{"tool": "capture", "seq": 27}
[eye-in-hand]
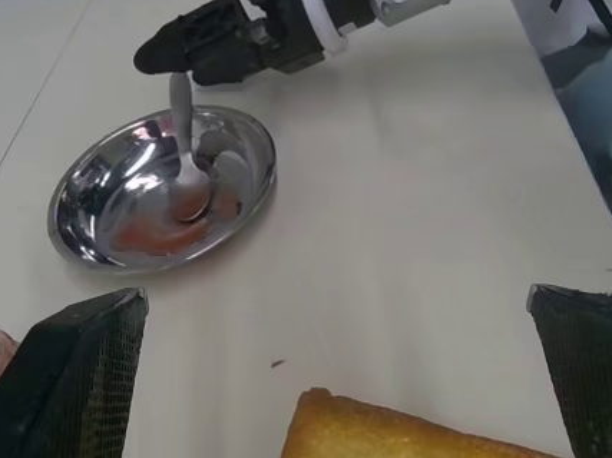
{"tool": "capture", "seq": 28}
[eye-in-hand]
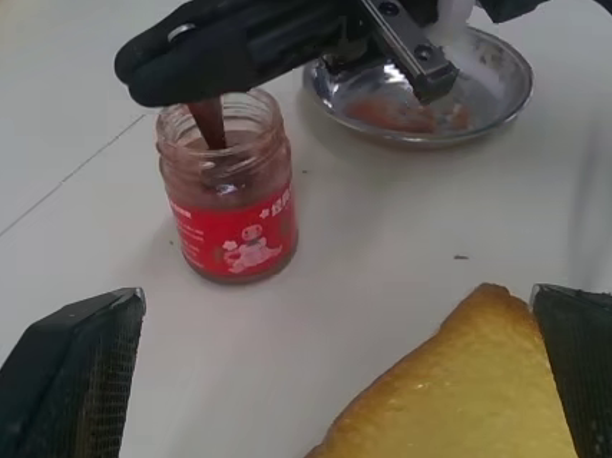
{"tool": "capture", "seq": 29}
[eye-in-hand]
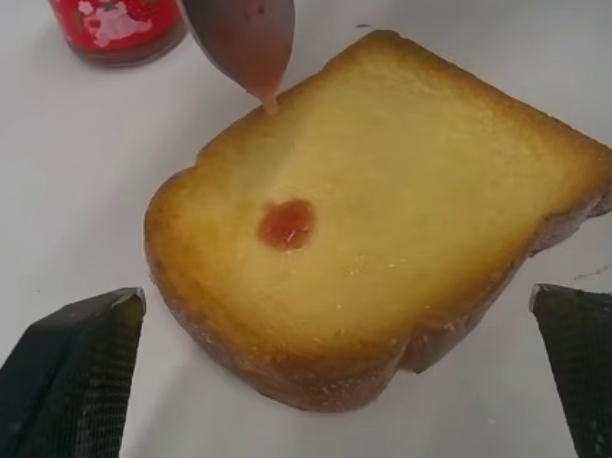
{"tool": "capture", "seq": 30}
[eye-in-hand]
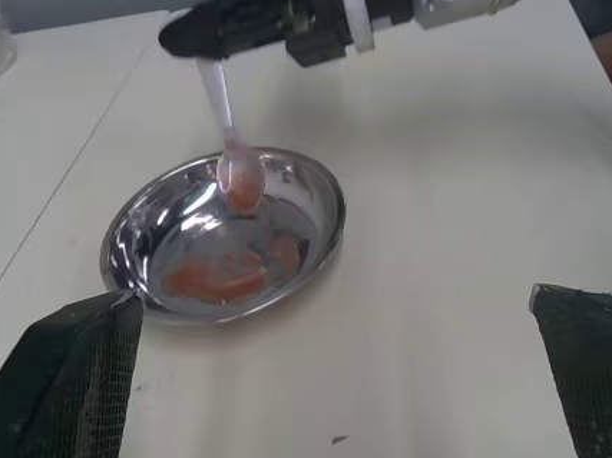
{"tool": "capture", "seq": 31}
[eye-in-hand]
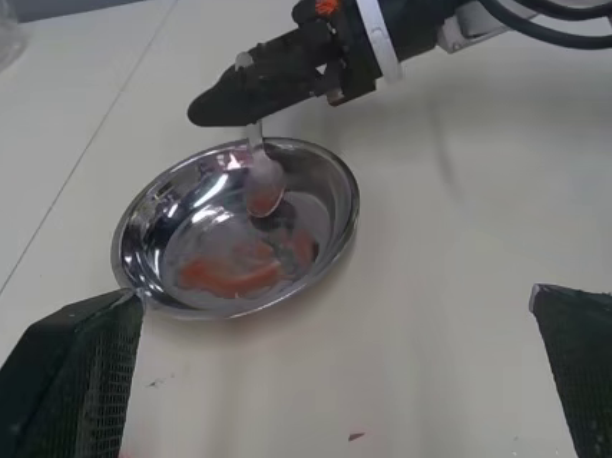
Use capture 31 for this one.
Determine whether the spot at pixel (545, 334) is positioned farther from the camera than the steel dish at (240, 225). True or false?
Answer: False.
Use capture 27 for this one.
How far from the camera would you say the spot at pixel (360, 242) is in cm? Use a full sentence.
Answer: The distance between the lens and the spot at pixel (360, 242) is 29.8 cm.
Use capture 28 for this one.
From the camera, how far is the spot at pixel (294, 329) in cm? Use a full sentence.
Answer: The distance between the lens and the spot at pixel (294, 329) is 25.0 cm.
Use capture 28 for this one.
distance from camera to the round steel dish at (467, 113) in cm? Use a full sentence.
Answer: The round steel dish at (467, 113) has a depth from the camera of 35.2 cm.
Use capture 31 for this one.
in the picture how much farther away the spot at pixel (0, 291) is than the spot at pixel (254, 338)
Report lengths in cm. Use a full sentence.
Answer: From the camera, the spot at pixel (0, 291) is more distant than the spot at pixel (254, 338) by 6.7 cm.
